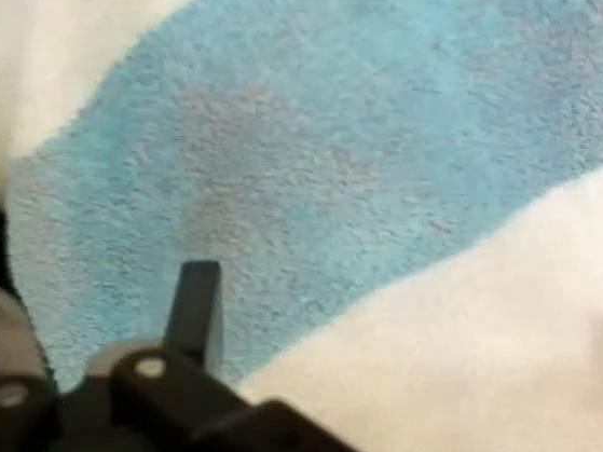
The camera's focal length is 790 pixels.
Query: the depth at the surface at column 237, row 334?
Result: 21.0 centimetres
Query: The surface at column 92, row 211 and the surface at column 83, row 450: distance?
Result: 11.4 centimetres
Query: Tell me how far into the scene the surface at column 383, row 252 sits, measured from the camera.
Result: 21.6 centimetres
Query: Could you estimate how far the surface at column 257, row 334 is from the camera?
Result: 21.1 centimetres
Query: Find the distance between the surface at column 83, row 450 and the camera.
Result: 11.1 centimetres
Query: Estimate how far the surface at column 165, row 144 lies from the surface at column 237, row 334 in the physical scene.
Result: 5.4 centimetres
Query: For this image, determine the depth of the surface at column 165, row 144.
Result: 21.0 centimetres
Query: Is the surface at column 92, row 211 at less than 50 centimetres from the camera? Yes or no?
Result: yes
